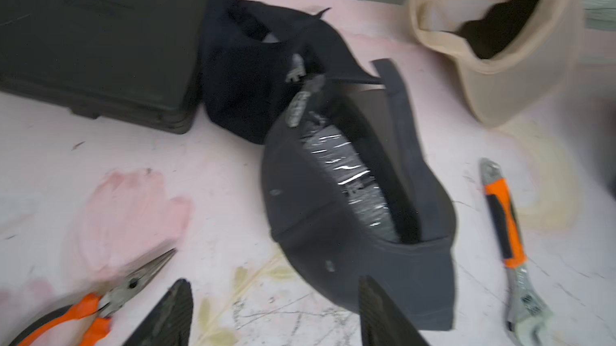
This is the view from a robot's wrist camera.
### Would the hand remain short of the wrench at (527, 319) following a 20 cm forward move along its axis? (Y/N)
N.

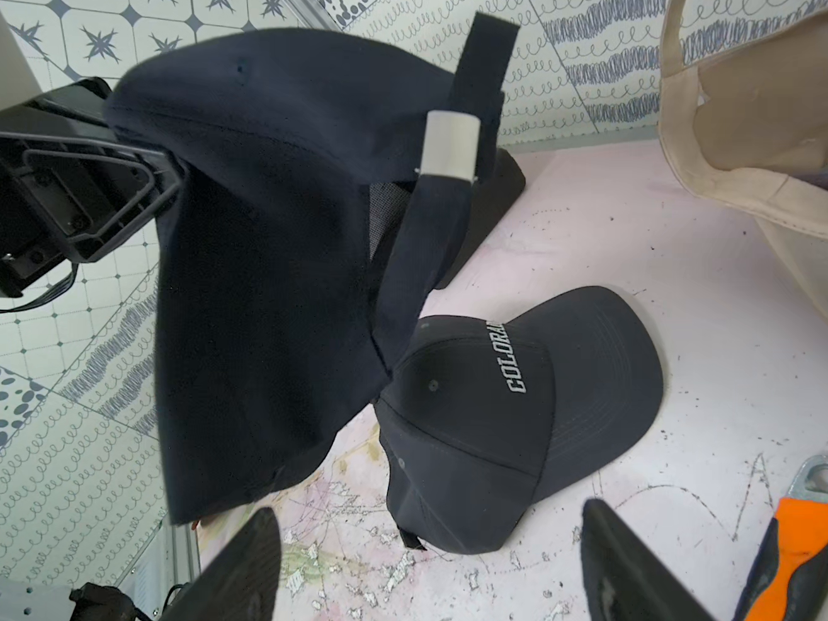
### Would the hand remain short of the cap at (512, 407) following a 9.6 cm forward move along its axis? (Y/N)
Y.

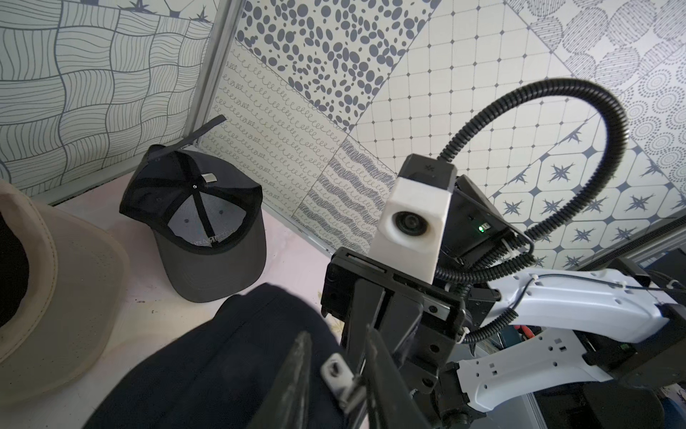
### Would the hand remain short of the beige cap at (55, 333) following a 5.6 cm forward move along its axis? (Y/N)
Y.

